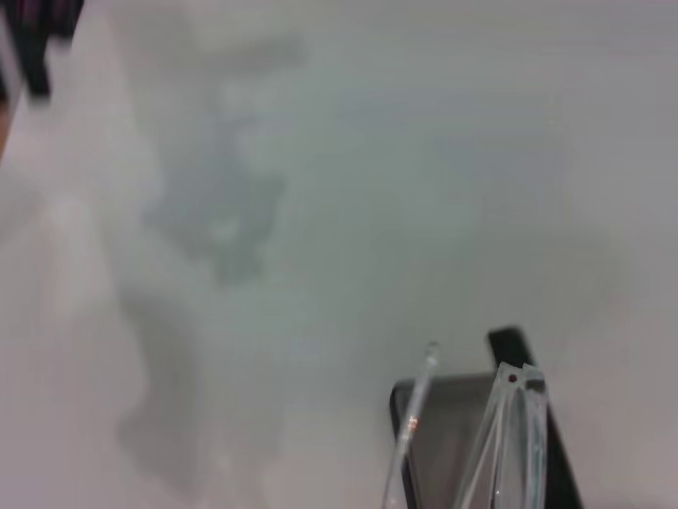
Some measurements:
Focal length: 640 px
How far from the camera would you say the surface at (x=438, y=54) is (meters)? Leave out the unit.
0.514
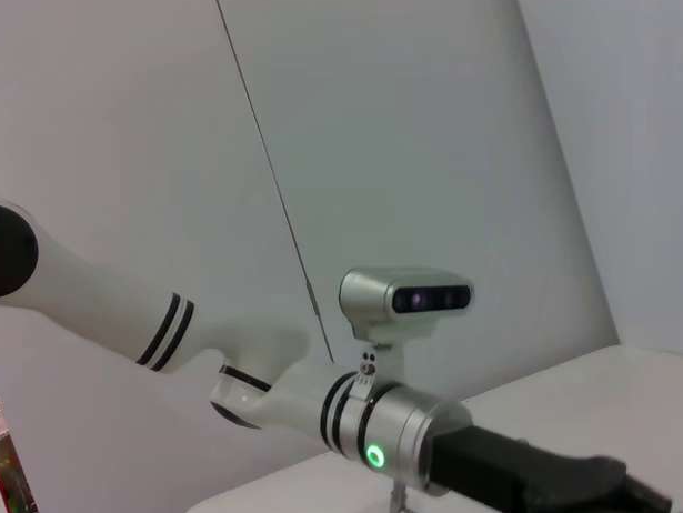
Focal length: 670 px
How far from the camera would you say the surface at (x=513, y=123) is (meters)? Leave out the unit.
0.856
